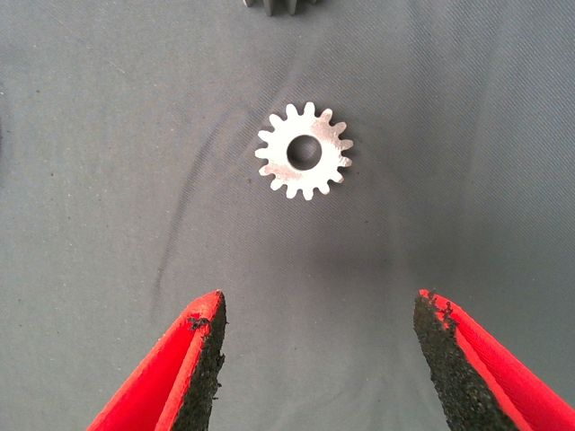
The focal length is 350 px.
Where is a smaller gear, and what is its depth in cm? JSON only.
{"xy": [306, 125], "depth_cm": 14.5}
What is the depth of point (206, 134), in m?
0.169
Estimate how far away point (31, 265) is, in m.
0.185
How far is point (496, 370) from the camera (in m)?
0.067
